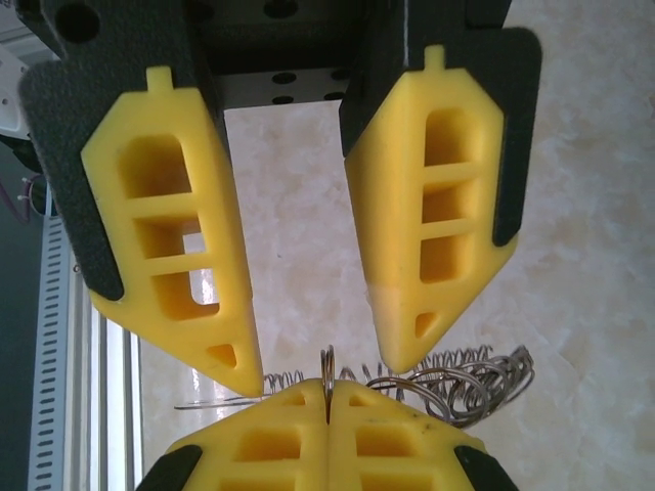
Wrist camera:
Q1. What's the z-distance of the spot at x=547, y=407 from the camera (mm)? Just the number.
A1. 384

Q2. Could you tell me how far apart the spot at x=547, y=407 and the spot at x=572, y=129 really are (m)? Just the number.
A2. 0.317

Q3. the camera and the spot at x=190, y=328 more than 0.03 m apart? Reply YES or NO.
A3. YES

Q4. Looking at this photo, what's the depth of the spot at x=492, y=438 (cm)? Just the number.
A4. 38.2

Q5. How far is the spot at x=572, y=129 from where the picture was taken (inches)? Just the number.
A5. 18.5

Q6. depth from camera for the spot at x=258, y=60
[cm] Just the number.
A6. 9.9

